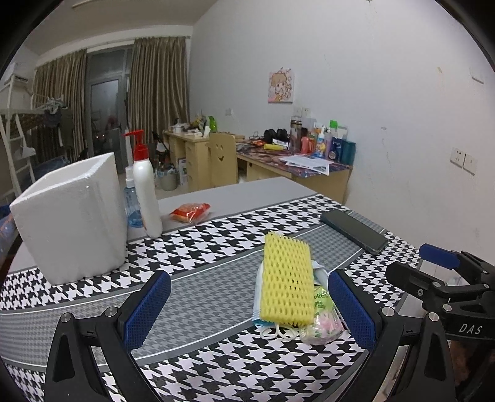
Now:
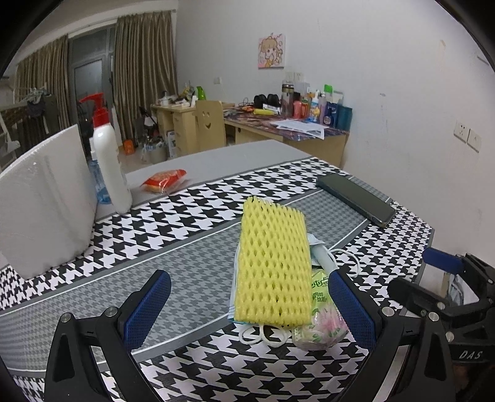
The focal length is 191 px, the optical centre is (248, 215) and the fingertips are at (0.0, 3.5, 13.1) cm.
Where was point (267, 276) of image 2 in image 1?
[283, 288]
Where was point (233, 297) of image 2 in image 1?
[257, 304]
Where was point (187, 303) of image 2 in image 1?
[218, 311]
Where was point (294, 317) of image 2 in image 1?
[301, 317]
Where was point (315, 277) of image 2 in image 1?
[317, 291]
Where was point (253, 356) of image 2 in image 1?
[270, 349]
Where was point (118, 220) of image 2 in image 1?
[150, 243]
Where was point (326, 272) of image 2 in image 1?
[325, 288]
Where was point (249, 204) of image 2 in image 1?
[269, 237]
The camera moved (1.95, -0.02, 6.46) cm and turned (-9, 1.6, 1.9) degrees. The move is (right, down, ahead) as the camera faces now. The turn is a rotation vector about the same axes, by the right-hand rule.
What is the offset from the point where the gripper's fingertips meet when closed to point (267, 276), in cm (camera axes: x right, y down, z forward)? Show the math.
Same point in image 1: (283, 288)
Lens distortion: too large to triangulate
Depth by eye ≈ 13.8 cm
Right of the camera ≈ 1.4 cm
Down from the camera ≈ 4.6 cm
Offset = (right, down, depth) − fingertips = (1.4, 4.6, 13.8) − (0.0, 3.5, 13.1) = (1.4, 1.1, 0.7) cm
Would the fingertips close on that exact spot? maybe
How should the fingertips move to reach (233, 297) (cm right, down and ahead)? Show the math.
Same point in image 1: (257, 304)
Lens distortion: too large to triangulate
Depth by eye ≈ 15.4 cm
Right of the camera ≈ -1.4 cm
Down from the camera ≈ 7.1 cm
Offset = (right, down, depth) − fingertips = (-1.4, 7.1, 15.4) − (0.0, 3.5, 13.1) = (-1.4, 3.6, 2.3) cm
Would the fingertips close on that exact spot? no
